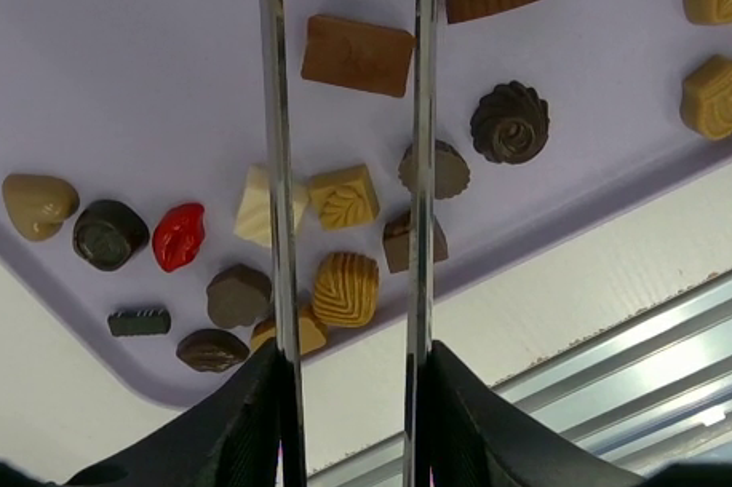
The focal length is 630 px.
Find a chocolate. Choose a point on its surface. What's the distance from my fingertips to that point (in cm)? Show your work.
Where the fingertips would meet: at (353, 358), depth ≈ 14.9 cm
Chocolate: at (510, 125), depth ≈ 21.8 cm
Forward = object depth − fingertip depth = 21.8 − 14.9 = 6.9 cm
Right of the fingertips ≈ 5.3 cm
Down from the fingertips ≈ -7.2 cm
Straight-line distance = √(forward² + right² + down²) = √(6.9² + 5.3² + (-7.2)²) = 11.3 cm
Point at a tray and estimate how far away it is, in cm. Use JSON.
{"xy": [69, 37], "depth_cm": 22.5}
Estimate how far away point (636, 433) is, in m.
0.31
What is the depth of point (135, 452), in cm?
8.3
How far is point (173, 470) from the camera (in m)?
0.07
